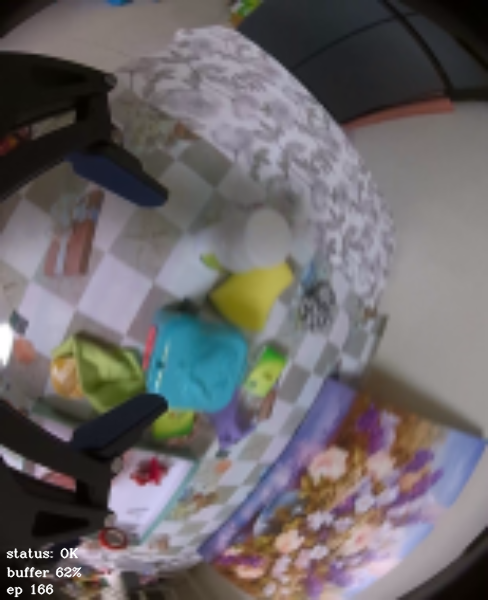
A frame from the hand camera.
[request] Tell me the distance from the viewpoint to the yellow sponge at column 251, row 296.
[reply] ~26.8 centimetres
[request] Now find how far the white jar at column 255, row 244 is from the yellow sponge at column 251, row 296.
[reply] ~10.1 centimetres
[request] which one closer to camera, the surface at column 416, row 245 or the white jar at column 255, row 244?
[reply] The white jar at column 255, row 244
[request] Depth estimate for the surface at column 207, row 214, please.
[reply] ~26.0 centimetres
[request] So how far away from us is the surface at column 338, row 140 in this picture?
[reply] ~37.0 centimetres
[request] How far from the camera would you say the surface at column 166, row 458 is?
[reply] ~26.3 centimetres
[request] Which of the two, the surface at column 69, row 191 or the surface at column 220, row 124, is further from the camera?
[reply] The surface at column 220, row 124
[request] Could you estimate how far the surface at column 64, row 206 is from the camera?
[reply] ~18.1 centimetres
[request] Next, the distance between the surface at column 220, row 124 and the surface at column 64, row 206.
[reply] ~22.4 centimetres
